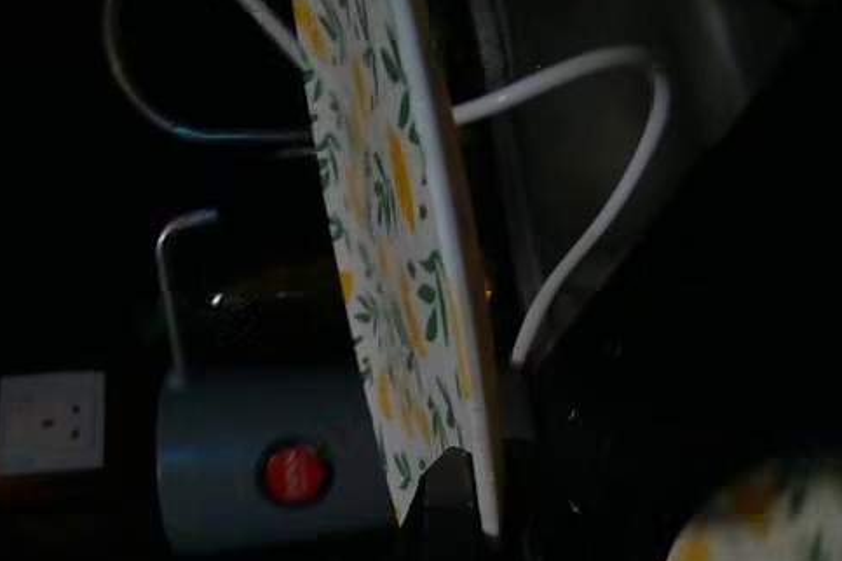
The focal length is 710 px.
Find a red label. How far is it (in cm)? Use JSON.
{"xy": [295, 471], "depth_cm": 43.4}
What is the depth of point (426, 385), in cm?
14.4
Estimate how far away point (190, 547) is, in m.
0.433
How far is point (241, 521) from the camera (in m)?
0.431
